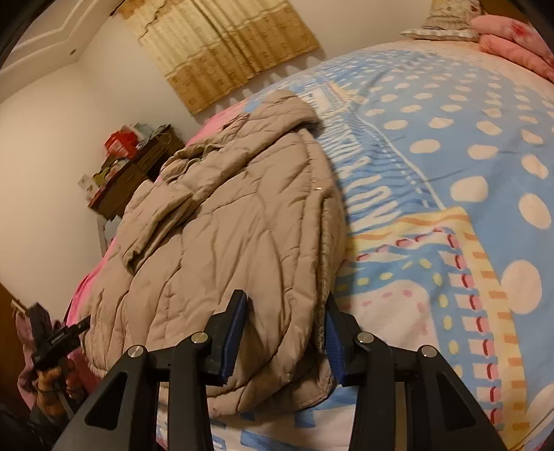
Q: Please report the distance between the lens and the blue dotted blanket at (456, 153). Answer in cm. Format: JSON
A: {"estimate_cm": 13.5}
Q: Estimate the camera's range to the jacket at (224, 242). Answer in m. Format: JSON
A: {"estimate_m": 0.155}
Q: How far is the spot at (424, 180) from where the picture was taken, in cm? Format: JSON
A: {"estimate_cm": 13.6}
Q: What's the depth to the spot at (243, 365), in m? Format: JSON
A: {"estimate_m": 0.088}
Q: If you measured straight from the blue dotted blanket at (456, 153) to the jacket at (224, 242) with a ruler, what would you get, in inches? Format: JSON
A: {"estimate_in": 8.1}
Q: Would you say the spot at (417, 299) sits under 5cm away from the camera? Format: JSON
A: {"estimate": false}
